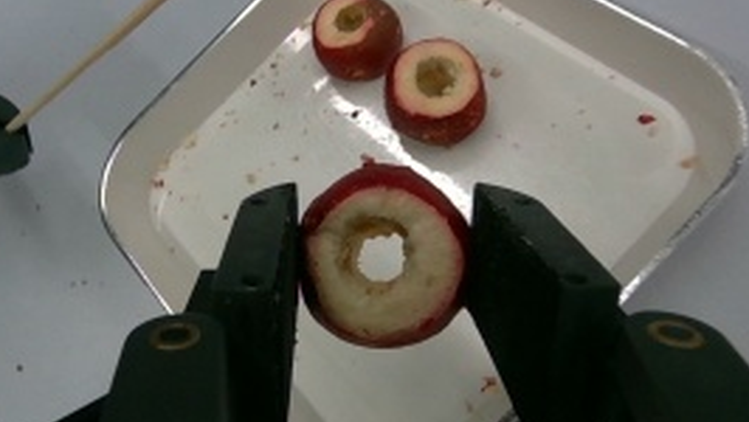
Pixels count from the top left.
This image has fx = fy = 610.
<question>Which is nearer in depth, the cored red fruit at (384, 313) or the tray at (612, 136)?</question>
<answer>the cored red fruit</answer>
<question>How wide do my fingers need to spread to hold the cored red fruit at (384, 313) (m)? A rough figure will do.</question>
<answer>approximately 0.02 m</answer>
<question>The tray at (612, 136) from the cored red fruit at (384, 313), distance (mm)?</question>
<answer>approximately 118 mm</answer>
